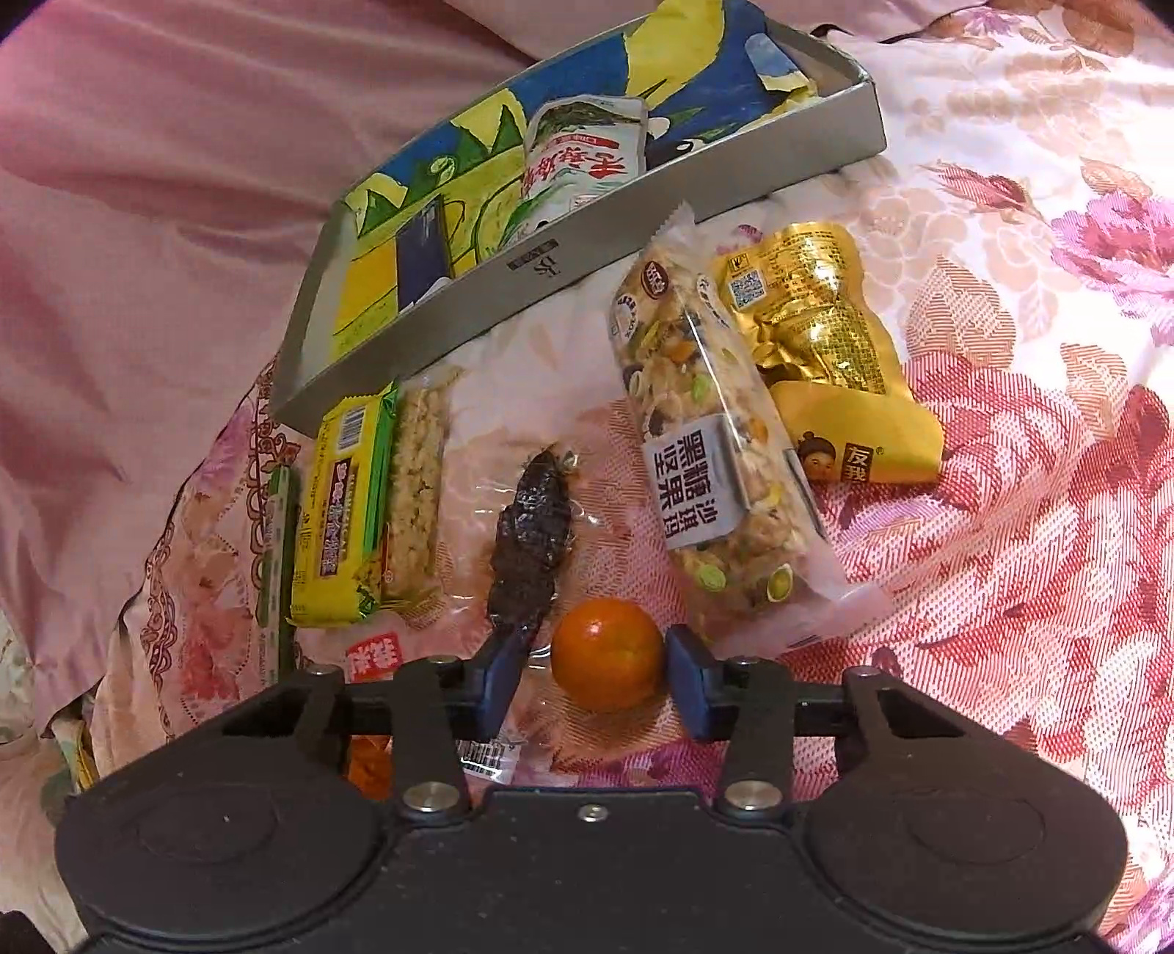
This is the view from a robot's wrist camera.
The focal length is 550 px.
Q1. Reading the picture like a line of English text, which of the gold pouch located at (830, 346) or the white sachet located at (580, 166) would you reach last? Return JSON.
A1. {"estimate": "the gold pouch"}

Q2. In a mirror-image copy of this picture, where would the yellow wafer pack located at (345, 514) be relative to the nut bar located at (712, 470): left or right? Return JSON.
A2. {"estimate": "right"}

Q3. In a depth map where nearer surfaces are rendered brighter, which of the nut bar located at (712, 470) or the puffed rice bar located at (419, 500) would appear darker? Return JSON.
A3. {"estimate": "the puffed rice bar"}

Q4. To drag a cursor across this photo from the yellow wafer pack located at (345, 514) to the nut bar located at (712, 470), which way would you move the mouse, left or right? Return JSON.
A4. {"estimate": "right"}

